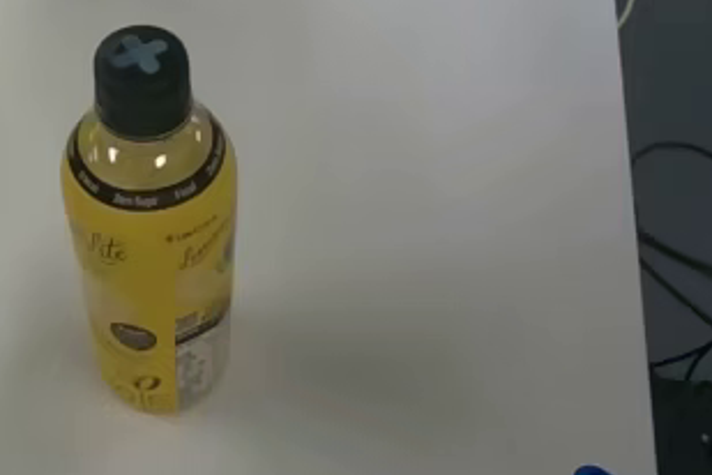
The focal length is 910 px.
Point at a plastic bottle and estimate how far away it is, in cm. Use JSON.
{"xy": [153, 224], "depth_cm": 30.6}
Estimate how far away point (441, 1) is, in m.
0.609
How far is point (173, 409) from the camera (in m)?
0.429
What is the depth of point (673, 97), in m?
1.632
